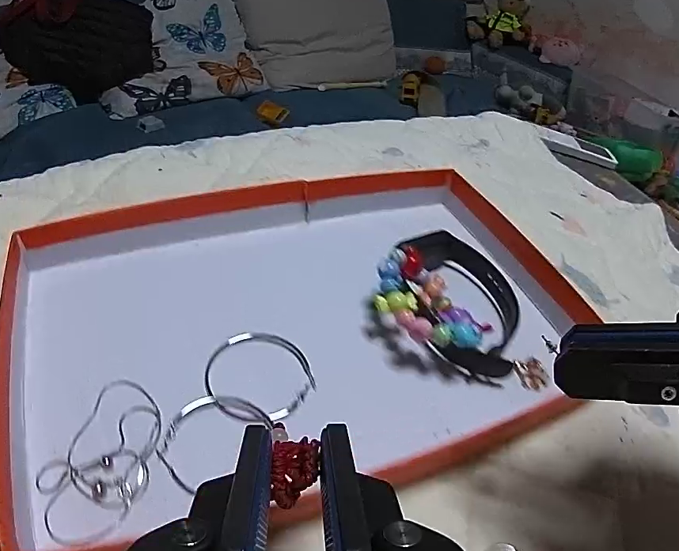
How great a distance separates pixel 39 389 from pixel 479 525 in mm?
211

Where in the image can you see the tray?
(4, 395)

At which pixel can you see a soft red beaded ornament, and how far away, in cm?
[294,469], 11.4 cm

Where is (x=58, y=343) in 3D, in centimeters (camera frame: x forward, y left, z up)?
(21.8, 14.3, -3.3)

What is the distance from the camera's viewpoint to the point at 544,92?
1.66m

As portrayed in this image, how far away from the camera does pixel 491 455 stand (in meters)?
0.21

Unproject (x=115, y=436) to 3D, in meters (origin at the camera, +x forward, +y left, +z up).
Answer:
(0.187, 0.097, -0.069)

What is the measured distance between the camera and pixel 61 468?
0.17 meters

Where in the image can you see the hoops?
(254, 370)

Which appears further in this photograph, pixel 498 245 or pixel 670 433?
pixel 498 245

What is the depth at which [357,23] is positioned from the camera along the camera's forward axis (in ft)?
5.38

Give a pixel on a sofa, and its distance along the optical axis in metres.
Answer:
[59, 132], 1.112 metres

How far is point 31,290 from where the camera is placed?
24.1 cm

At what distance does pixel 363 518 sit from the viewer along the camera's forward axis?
0.08m

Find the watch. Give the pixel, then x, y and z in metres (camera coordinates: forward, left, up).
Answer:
[489, 293], at (0.290, -0.092, -0.010)

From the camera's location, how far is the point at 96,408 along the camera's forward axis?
19.6cm

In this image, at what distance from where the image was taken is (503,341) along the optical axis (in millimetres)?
244

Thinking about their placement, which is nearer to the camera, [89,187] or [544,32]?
[89,187]

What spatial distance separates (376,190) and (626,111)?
1566 millimetres

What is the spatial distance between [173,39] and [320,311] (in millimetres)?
1417

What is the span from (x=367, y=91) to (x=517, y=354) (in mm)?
1532

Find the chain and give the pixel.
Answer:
(96, 473)

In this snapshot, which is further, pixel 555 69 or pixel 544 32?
pixel 544 32
